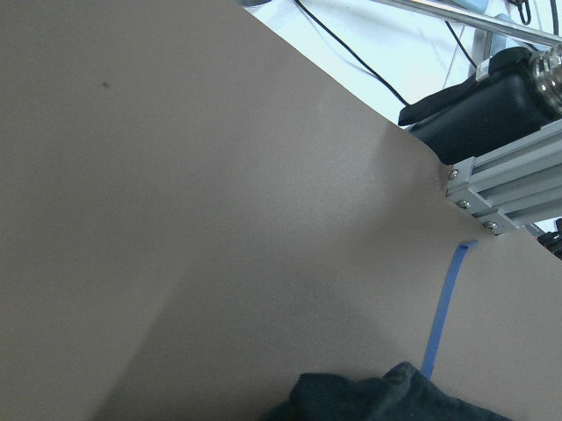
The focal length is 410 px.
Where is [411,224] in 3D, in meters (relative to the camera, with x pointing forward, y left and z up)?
(0.314, -0.100, -0.009)

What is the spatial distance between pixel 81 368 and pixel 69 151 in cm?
11.3

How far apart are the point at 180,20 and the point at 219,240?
0.151 m

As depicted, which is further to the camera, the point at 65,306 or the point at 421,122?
the point at 421,122

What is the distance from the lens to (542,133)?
0.275m

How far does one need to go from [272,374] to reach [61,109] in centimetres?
19.1

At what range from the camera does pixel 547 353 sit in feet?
1.128

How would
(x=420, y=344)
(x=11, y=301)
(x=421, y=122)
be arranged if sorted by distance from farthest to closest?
(x=421, y=122) > (x=420, y=344) > (x=11, y=301)

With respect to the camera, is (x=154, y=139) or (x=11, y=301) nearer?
(x=11, y=301)

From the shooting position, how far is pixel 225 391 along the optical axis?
0.730 ft

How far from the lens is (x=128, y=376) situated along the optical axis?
0.674 ft

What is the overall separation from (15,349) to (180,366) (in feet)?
0.254

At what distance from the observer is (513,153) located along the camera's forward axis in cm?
29.2

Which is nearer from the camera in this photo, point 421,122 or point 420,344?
point 420,344

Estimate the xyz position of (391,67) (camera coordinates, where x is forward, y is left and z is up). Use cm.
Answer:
(51.1, -13.7, 18.2)

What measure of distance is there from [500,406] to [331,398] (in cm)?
15.3

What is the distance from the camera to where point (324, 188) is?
11.34 inches

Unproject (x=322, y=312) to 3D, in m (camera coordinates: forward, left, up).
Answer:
(0.262, -0.026, -0.064)

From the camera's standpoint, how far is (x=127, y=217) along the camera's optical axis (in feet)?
0.740

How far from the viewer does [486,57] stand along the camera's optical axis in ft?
1.904

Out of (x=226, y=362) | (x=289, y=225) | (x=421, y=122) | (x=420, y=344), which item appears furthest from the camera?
(x=421, y=122)

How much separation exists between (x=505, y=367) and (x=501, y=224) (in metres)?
0.112

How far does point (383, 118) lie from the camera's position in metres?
0.329
